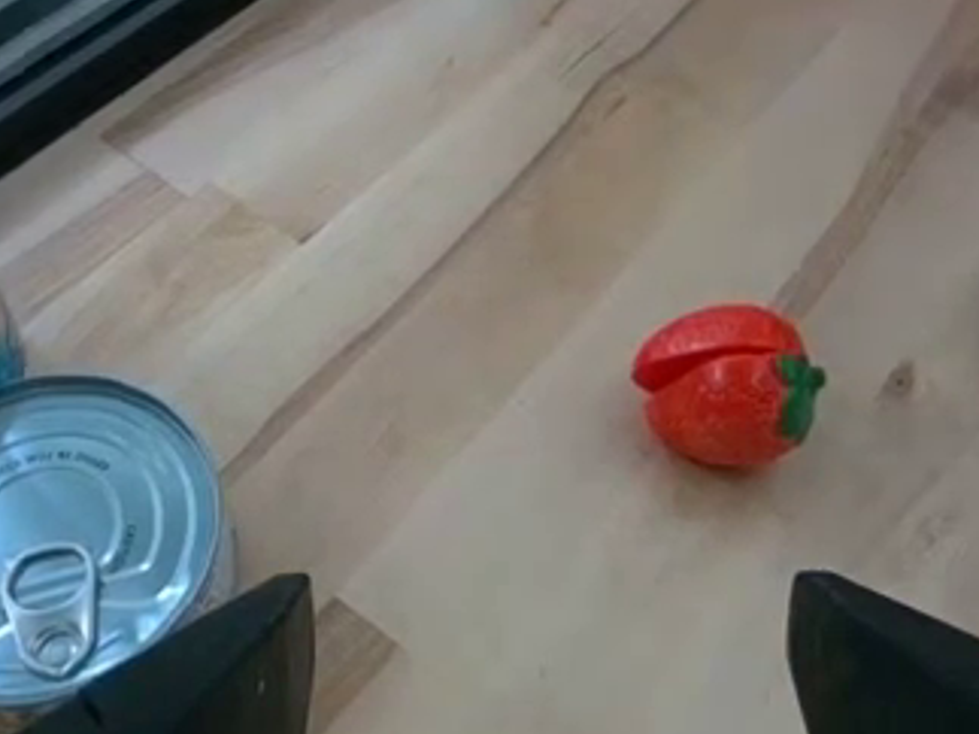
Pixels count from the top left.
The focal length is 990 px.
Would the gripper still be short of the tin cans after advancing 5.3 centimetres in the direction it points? Yes
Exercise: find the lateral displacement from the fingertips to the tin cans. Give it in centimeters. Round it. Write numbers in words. Left by eleven centimetres
